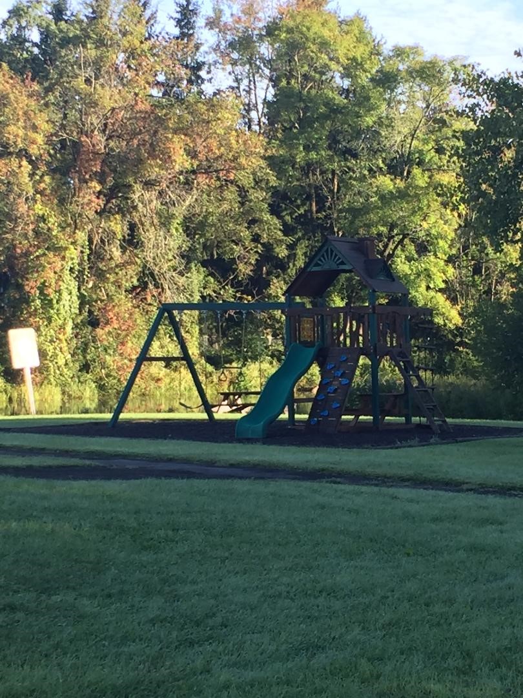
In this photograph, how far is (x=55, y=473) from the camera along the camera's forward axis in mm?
11320

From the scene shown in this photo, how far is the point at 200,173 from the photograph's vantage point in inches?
1540

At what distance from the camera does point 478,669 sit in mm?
4160

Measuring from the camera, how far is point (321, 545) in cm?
663

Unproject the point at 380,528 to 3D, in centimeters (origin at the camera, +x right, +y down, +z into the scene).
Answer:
(91, 138, 716)

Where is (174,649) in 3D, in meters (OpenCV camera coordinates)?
(-0.42, 1.42, 4.45)

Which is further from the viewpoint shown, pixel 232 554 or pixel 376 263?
pixel 376 263

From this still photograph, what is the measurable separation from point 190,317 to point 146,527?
107 feet

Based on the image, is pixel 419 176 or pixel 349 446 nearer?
pixel 349 446

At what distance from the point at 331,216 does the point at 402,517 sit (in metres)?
36.3

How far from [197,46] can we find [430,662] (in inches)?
1752

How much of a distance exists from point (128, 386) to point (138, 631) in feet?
54.4

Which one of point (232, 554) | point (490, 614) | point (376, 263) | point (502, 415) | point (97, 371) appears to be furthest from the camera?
point (97, 371)

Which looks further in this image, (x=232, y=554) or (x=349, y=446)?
(x=349, y=446)

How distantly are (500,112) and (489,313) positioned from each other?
935 cm

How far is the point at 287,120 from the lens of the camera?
42969 millimetres

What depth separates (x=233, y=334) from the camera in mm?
42500

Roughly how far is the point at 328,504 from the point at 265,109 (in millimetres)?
38782

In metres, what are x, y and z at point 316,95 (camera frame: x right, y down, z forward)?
(2.42, -11.21, 41.50)

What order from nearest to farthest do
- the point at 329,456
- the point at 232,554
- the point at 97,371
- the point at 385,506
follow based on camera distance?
the point at 232,554 < the point at 385,506 < the point at 329,456 < the point at 97,371

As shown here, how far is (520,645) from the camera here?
4469mm

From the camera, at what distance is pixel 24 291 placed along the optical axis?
35625 mm

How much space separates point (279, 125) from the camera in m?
43.7
